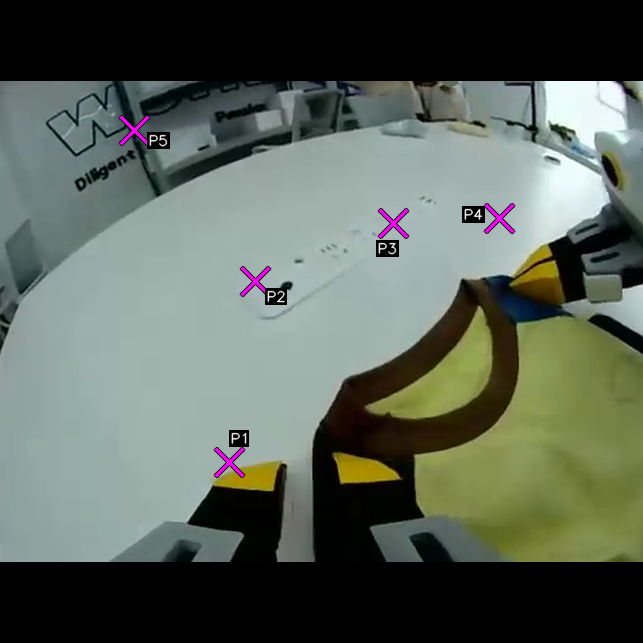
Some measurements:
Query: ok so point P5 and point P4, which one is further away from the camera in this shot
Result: point P5
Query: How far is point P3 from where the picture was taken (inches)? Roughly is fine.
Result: 11 in
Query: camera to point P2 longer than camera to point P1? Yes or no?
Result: yes
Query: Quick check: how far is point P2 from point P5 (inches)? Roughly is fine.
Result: 90 in
